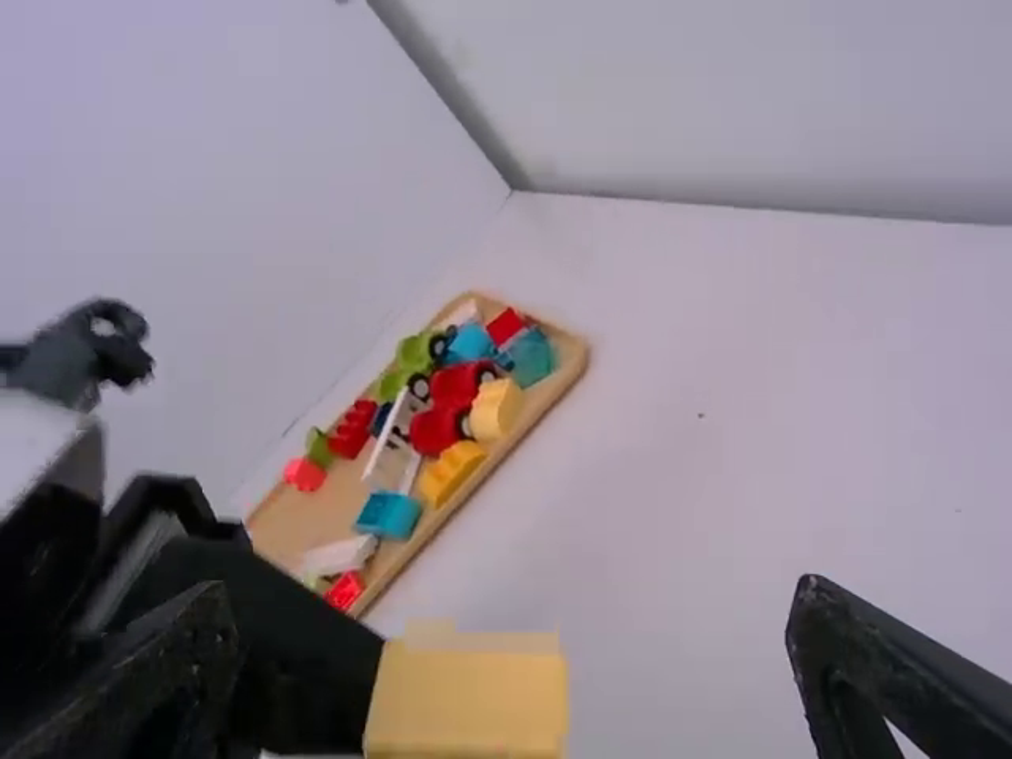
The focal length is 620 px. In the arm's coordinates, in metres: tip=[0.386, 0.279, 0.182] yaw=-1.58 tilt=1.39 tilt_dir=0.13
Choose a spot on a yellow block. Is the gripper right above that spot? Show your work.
Yellow block: at (467, 696)
Going straight down, the gripper lands at: (573, 660)
Error right in the image ≈ -0.017 m
Error up in the image ≈ -0.004 m
Image right, in the arm's axes = (cos(yaw), sin(yaw)) = (cos(-1.58), sin(-1.58)) = (-0.009, -1.000)
Image up, in the arm's axes = (-sin(yaw), cos(yaw)) = (1.000, -0.009)
Move = error right × image right + error up × image up = -0.017 × (-0.009, -1.000) + (-0.004) × (1.000, -0.009) = (-0.004, 0.017) m
Goal = tip + move = (0.386, 0.279) + (-0.004, 0.017) = (0.382, 0.296) m
Distance to move = √((-0.004)² + 0.017²) = 0.017 m
Lined up (within 0.02 m)? 0.017 < 0.02, so yes
